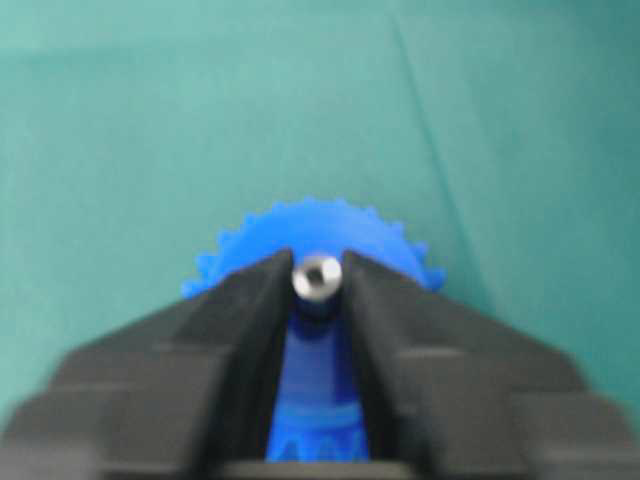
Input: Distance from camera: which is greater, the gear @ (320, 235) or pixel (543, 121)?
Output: Probably pixel (543, 121).
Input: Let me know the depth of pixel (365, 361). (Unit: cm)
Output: Looks like 12.5 cm.
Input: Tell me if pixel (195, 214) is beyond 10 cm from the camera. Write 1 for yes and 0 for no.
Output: 1
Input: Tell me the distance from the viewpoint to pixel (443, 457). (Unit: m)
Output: Depth: 0.079 m.
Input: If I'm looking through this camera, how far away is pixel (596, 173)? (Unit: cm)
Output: Depth: 23.8 cm.
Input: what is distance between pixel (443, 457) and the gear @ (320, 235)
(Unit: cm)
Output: ~10.5 cm
